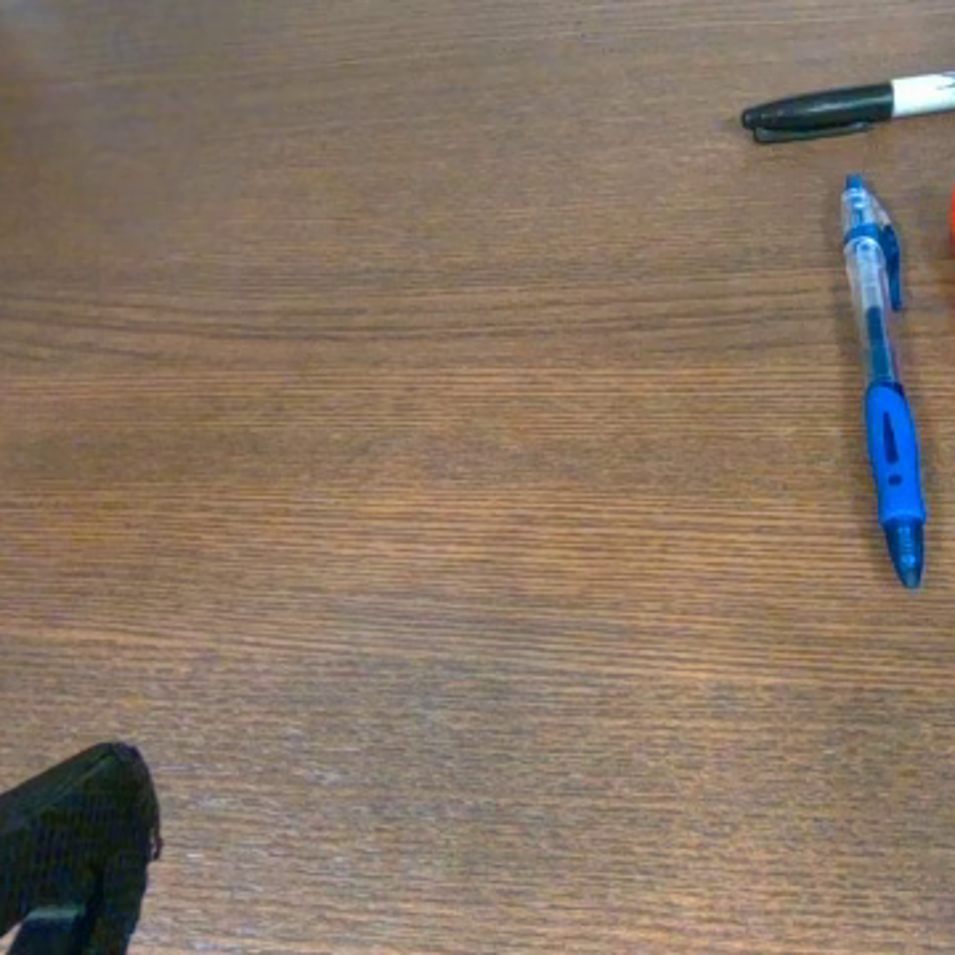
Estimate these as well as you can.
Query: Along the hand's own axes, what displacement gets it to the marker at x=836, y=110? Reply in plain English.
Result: In the end effector's own frame, reaching the marker at x=836, y=110 takes a move of 8.7 centimetres right, 5.6 centimetres up and 25.1 centimetres forward.
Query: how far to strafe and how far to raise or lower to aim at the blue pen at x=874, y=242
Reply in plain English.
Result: To face the blue pen head-on, the hand should translate 8.8 centimetres right and 2.2 centimetres up.
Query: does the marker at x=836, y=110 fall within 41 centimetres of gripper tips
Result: yes
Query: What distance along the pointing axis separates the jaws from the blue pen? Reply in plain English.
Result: The fingertips would come level with the blue pen after a forward move of 19.4 centimetres.
